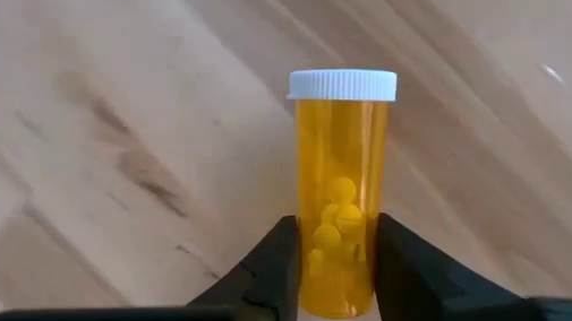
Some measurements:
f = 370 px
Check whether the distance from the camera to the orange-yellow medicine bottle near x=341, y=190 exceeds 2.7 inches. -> Yes.
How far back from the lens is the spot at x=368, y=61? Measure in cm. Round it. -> 11 centimetres, roughly.
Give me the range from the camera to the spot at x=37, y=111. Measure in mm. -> It's about 135 millimetres away.
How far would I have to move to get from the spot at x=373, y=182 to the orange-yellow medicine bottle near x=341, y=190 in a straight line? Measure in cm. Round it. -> Roughly 1 centimetre in a straight line.
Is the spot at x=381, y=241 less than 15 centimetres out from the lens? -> Yes.
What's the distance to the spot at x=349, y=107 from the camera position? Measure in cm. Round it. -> Depth: 9 centimetres.
